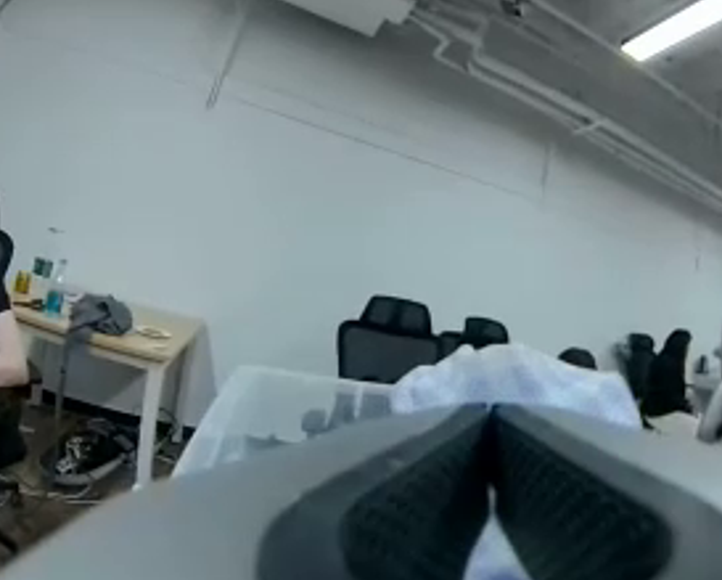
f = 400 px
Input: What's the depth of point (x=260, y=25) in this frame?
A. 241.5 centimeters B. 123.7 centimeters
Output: A
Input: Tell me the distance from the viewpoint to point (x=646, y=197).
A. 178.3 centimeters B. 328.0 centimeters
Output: B
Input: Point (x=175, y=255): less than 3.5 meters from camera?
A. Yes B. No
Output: A
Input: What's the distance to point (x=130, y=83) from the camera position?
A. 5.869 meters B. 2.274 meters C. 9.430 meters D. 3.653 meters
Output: B
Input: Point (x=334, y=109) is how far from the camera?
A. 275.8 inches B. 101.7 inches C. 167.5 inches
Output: B
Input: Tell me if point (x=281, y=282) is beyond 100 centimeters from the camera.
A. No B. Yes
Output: B
